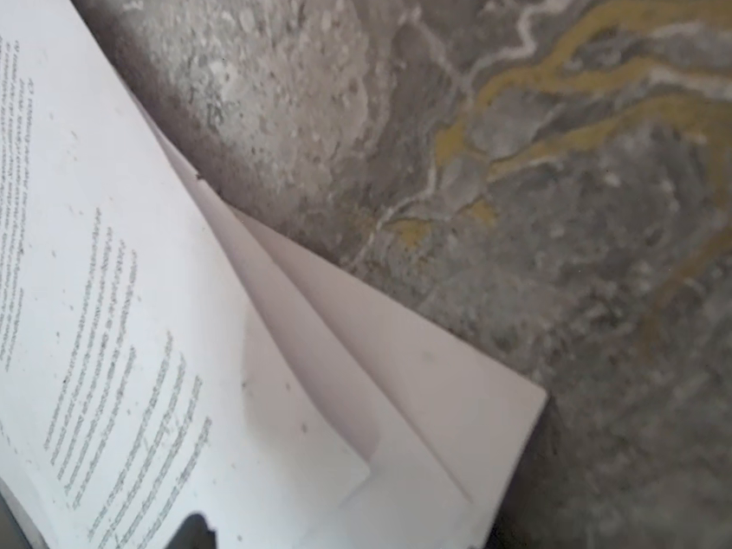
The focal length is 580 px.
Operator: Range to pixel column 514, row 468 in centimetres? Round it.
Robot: 9 cm.
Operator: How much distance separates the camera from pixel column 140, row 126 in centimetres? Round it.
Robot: 13 cm.
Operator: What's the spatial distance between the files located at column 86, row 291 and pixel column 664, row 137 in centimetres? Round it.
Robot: 15 cm.
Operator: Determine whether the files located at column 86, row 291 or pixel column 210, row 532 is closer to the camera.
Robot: Pixel column 210, row 532.
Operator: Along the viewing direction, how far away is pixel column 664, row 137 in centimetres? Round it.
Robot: 7 cm.
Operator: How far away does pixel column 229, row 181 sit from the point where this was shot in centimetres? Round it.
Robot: 12 cm.
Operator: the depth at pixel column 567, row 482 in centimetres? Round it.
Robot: 9 cm.
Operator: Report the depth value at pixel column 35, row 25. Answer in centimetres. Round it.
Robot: 14 cm.
